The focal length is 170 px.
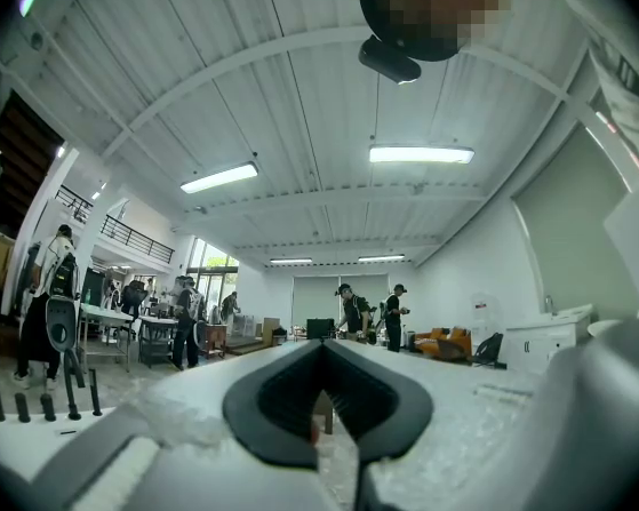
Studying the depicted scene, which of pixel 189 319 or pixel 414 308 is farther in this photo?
pixel 414 308

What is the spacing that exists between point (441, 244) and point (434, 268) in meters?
0.907

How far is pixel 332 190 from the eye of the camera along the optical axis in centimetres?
243.2

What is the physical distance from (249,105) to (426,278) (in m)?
5.327

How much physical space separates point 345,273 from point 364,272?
0.571 metres

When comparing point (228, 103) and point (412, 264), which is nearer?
point (228, 103)

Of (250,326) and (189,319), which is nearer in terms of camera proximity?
(189,319)

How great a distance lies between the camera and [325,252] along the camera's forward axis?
14.755 ft

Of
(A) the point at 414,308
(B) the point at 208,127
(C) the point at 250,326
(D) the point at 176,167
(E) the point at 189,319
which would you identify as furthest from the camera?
(C) the point at 250,326

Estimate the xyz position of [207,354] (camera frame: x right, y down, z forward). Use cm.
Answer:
(-233.9, 210.0, 295.2)

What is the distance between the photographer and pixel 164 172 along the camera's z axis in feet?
6.094

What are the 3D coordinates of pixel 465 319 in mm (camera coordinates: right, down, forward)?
(3044, 1343, 2853)

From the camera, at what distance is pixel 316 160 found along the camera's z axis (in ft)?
6.382

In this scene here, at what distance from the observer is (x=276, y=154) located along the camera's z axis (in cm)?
184.7

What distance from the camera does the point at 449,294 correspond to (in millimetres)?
3439

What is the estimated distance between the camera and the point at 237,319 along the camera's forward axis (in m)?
5.266

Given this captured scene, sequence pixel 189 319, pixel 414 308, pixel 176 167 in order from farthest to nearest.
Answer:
pixel 414 308 → pixel 189 319 → pixel 176 167

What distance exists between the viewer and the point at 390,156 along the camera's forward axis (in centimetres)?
147.3

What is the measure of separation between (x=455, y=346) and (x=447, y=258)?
228.1cm

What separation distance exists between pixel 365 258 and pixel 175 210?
13.955 feet

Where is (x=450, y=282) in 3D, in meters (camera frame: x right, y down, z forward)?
(3.031, 0.642, 3.414)

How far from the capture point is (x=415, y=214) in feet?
9.564

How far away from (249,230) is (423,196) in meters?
3.352
